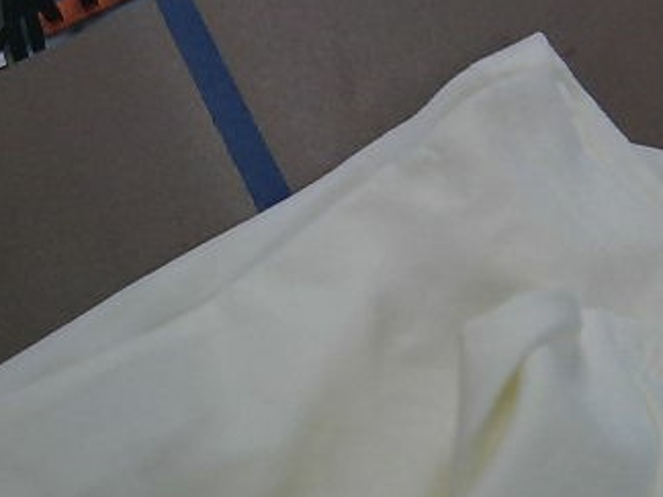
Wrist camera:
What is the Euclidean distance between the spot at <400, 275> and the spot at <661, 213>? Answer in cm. about 6.5 cm
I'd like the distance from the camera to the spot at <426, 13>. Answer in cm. about 27.2 cm
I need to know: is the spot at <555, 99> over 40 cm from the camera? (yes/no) no
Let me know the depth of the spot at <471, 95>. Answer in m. about 0.231 m
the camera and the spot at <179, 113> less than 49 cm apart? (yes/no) yes
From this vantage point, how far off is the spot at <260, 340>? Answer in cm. about 22.5 cm
